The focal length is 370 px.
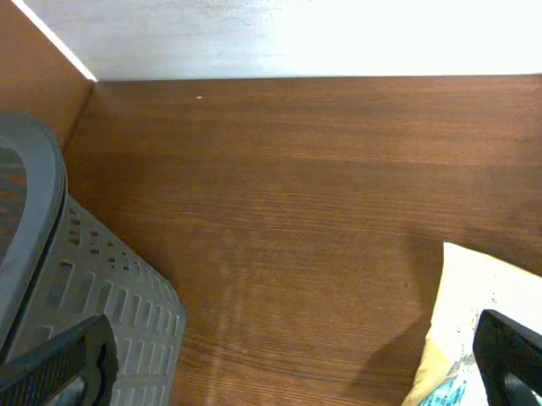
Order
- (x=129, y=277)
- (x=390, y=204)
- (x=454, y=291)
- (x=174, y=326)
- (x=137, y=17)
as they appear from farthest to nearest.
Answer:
1. (x=137, y=17)
2. (x=390, y=204)
3. (x=174, y=326)
4. (x=454, y=291)
5. (x=129, y=277)

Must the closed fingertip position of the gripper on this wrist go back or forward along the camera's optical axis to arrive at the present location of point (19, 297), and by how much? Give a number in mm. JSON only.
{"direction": "forward", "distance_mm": 81}

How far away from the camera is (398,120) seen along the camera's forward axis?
499 mm

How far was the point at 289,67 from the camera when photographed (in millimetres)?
566

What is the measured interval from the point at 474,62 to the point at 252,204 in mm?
363

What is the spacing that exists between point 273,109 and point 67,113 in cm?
35.9

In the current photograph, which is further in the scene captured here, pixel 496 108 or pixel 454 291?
pixel 496 108

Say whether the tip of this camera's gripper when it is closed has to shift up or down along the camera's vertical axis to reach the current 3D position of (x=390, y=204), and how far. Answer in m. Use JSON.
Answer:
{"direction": "up", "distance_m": 0.032}

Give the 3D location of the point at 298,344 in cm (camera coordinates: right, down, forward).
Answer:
(3.1, 15.7, 40.3)

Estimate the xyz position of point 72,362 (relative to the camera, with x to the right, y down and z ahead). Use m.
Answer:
(-0.043, 0.035, 0.083)

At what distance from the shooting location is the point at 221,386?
1.324 feet

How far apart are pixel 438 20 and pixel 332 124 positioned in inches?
7.31

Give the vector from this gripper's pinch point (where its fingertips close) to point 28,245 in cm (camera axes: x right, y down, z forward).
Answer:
(-12.3, -1.4, 8.9)

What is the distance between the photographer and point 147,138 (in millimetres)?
597

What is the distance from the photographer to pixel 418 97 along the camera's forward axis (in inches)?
19.92

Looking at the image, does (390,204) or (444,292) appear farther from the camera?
(390,204)

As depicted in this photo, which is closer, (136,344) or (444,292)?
(136,344)

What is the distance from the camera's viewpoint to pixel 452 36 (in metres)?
0.457

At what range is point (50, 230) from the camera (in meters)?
0.192

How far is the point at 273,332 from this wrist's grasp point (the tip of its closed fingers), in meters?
0.340

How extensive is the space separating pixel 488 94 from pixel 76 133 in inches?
25.51

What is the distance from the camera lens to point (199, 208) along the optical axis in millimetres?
515

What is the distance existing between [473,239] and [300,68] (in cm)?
35.0

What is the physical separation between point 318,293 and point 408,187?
0.174 m

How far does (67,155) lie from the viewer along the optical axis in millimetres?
623

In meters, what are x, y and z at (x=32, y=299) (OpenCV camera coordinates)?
(-0.113, 0.046, 0.182)

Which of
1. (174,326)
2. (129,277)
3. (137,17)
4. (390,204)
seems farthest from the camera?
(137,17)
